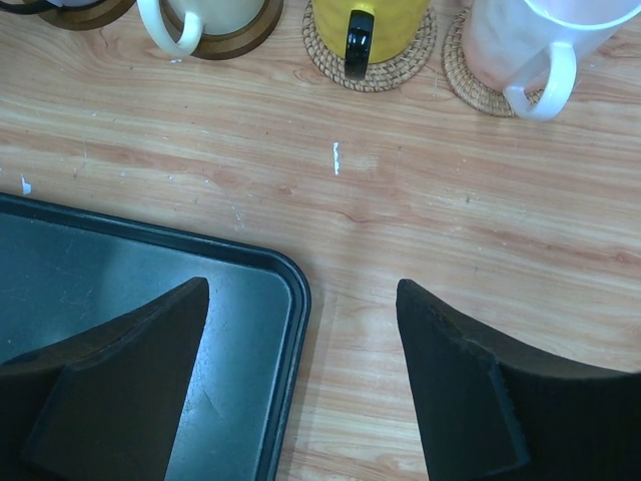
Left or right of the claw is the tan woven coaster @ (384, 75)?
right
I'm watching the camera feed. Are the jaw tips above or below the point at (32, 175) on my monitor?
below
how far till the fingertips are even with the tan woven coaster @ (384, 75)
21.6 cm
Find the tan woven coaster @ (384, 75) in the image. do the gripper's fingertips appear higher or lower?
lower
